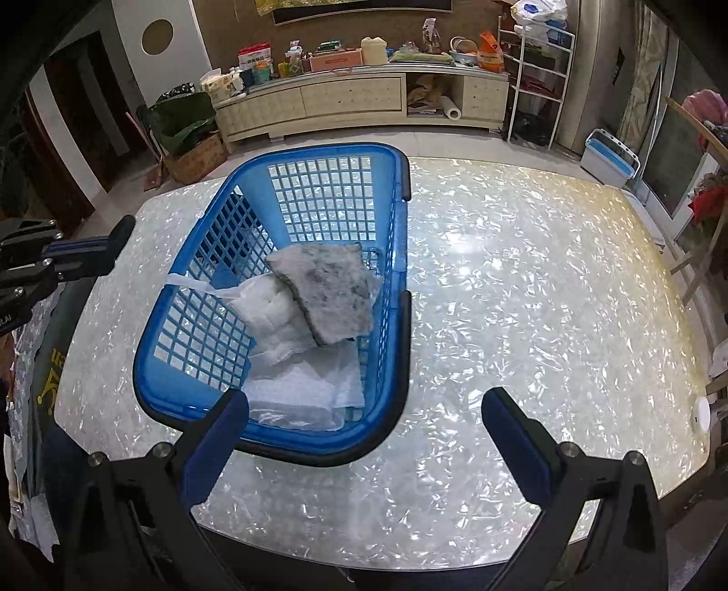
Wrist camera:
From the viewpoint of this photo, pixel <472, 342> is 28 centimeters away.
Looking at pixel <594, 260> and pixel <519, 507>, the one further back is pixel <594, 260>.
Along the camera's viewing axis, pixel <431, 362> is 27 centimeters out.
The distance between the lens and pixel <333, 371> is 22 centimeters.
